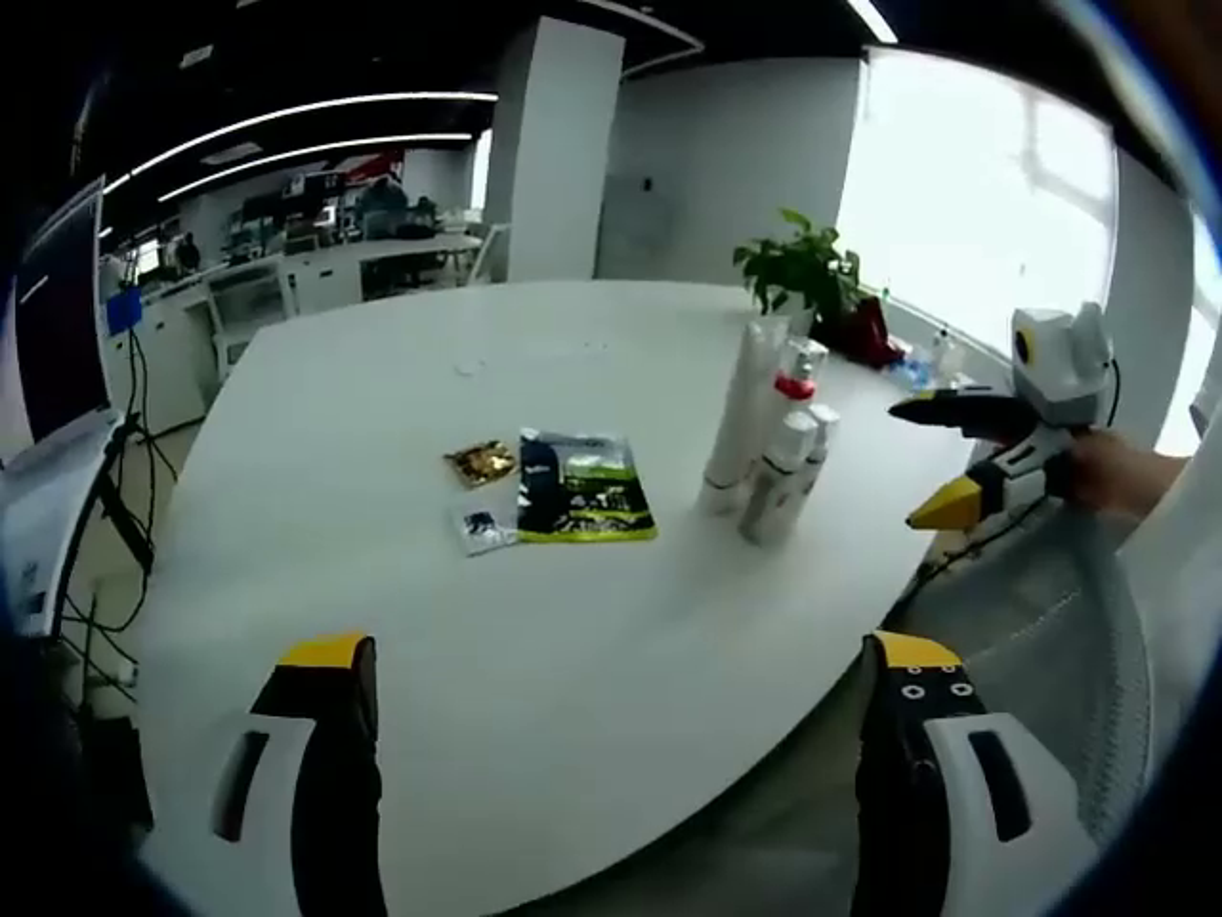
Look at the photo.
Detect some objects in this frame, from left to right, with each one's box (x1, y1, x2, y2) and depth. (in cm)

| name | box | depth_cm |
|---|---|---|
| white cabinet | [284, 250, 361, 315] | 160.5 |
| gold foil packet | [445, 439, 517, 489] | 38.8 |
| small white packet | [453, 487, 519, 556] | 32.7 |
| white bottle | [699, 319, 785, 514] | 32.6 |
| green potted plant | [733, 208, 859, 348] | 86.0 |
| white bottle | [739, 409, 819, 546] | 32.9 |
| white bottle | [775, 403, 840, 531] | 29.8 |
| clear plastic bottle | [928, 327, 953, 386] | 110.3 |

